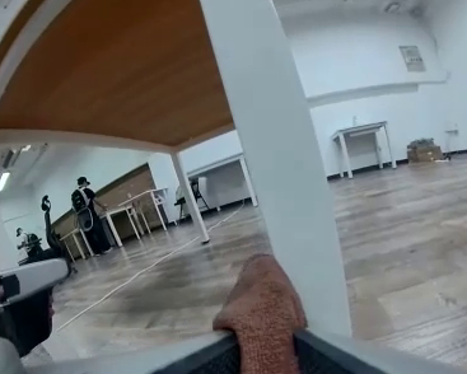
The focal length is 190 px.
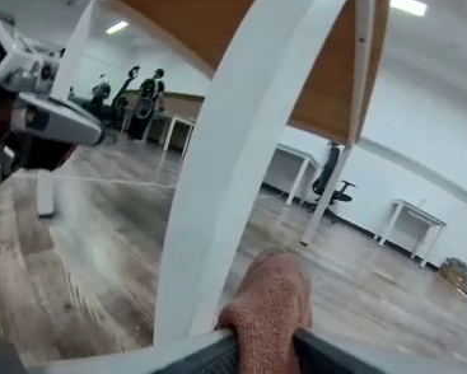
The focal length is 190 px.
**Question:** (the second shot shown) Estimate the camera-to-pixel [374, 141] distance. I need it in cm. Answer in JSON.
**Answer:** {"answer_cm": 261.8}

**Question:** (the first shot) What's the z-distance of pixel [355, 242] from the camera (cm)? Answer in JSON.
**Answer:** {"answer_cm": 56.1}

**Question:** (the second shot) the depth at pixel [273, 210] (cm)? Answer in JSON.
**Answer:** {"answer_cm": 185.2}

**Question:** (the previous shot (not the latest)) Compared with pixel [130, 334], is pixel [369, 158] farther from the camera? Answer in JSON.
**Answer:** {"answer": true}

